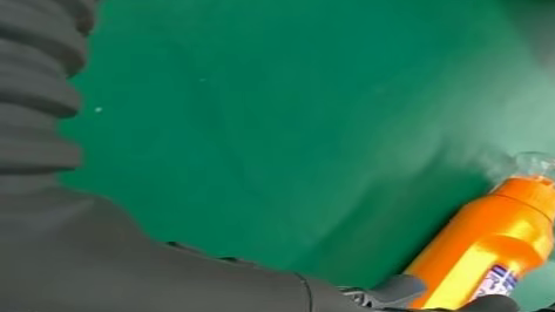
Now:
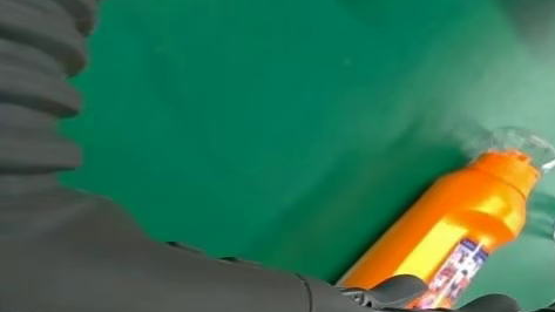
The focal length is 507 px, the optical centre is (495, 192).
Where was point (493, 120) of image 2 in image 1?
[516, 145]
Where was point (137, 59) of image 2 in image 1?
[183, 90]
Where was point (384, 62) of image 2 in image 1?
[414, 90]
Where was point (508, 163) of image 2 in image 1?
[533, 188]
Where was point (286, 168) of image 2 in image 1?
[321, 197]
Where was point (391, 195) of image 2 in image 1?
[419, 222]
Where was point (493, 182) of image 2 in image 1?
[520, 207]
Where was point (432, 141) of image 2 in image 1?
[458, 167]
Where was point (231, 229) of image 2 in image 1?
[267, 259]
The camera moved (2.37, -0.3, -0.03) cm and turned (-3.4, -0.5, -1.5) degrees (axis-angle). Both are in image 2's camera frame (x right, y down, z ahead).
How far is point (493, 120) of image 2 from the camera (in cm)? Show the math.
In image 1: (516, 145)
Lens distortion: small
With the camera's turn undone = (516, 145) rotated by (3.4, 0.5, 1.5) degrees = (522, 115)
Shift in x = 522 - 493 = 29 px
Pixels from centre = 522 - 495 = 27 px
Depth = (focal length * move right - pixels from centre * move ahead) / shift = (507 * 2.37 - 27 * (-0.03)) / 29 = (1201.59 - (-0.81)) / 29 = 1202.4 / 29 = 41.5 cm
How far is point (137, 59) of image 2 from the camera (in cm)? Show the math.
In image 1: (183, 90)
Lens distortion: small
With the camera's turn undone = (183, 90) rotated by (3.4, 0.5, 1.5) degrees = (188, 51)
Shift in x = 188 - 137 = 51 px
Pixels from centre = 188 - 495 = -307 px
Depth = (focal length * move right - pixels from centre * move ahead) / shift = (507 * 2.37 - (-307) * (-0.03)) / 51 = (1201.59 - 9.21) / 51 = 1192.38 / 51 = 23.4 cm
